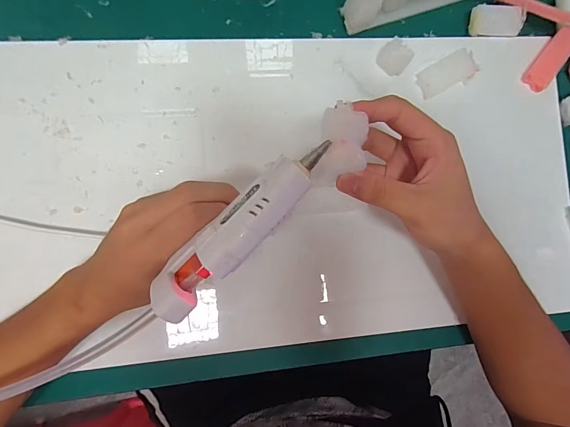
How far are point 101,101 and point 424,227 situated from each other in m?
0.308

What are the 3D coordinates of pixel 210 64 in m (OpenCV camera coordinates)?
(-0.071, -0.144, 0.336)

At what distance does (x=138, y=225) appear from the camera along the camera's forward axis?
0.750 ft

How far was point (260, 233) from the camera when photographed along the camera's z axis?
0.200 metres

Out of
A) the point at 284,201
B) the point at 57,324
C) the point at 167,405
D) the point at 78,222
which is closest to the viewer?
the point at 284,201

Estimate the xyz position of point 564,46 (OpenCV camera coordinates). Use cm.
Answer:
(29.6, -17.7, 33.5)

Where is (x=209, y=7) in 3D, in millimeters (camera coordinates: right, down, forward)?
(-75, -209, 352)

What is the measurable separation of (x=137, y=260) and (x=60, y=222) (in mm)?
148

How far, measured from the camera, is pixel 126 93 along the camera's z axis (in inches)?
13.05

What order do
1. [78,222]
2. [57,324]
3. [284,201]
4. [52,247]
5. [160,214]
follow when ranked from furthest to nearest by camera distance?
[52,247], [78,222], [57,324], [160,214], [284,201]

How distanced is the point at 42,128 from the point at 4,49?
0.261 ft

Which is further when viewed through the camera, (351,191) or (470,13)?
(470,13)

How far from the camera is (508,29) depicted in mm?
337

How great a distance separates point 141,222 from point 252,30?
0.234 metres

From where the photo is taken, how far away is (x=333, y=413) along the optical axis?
1.390 ft

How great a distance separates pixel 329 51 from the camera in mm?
342

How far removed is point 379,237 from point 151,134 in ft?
0.790

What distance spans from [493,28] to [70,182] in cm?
44.3

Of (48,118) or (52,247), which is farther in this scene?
(52,247)

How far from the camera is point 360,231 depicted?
33.5cm

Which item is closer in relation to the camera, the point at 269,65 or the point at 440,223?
the point at 440,223

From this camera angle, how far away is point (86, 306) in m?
0.262

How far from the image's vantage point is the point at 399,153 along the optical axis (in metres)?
0.258
